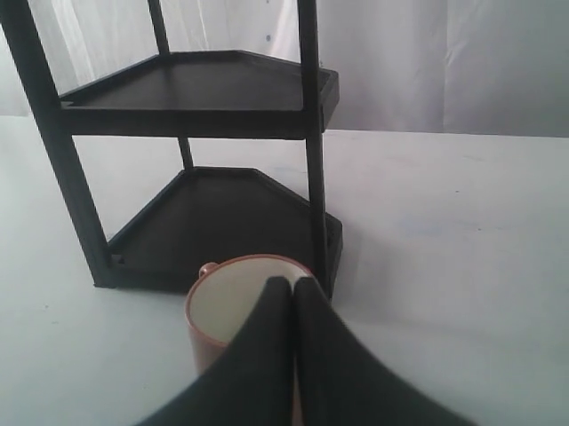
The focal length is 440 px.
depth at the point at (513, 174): 56 cm
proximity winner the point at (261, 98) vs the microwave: Can't see any microwave
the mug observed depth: 30 cm
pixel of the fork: Not in this picture
